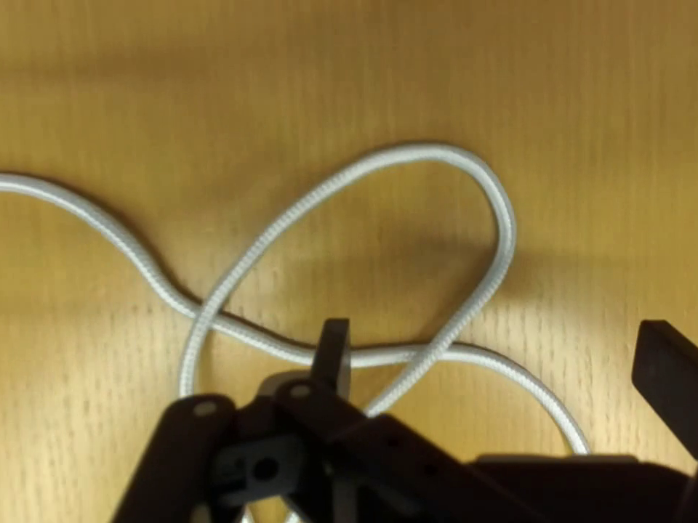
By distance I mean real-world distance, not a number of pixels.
- Distance between pixel (623, 360) and pixel (17, 230) please
Reply in plain English.
- Going straight from pixel (623, 360) to pixel (17, 230) covers 240 mm.
- From where this photo was taken, how far away is pixel (17, 230)? Reply in plain English.
- Pixel (17, 230) has a depth from the camera of 208 mm.
- What depth does the camera see pixel (428, 346) at? Reply in plain English.
- Pixel (428, 346) appears at a camera distance of 209 mm.
- I want to know how far pixel (562, 83) is from the camera. Reply in plain English.
- The distance from the camera to pixel (562, 83) is 197 mm.
- Determine whether pixel (311, 208) is positioned at a distance of less than 300 mm from the camera.
- yes
